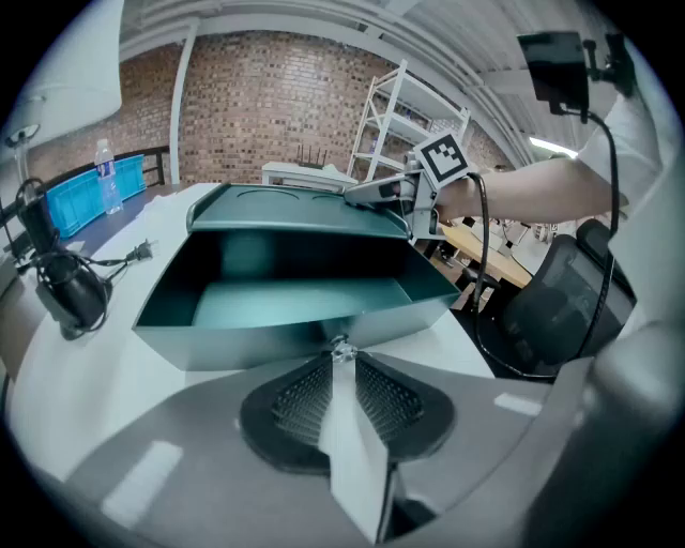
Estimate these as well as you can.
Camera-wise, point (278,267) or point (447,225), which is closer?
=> Point (278,267).
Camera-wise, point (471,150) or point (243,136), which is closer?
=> Point (243,136).
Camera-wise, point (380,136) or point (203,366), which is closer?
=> Point (203,366).
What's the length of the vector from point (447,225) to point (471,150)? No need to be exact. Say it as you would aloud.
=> Two hundred fifty-five centimetres.
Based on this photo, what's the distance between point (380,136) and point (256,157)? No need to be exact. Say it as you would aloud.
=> One hundred forty-six centimetres.
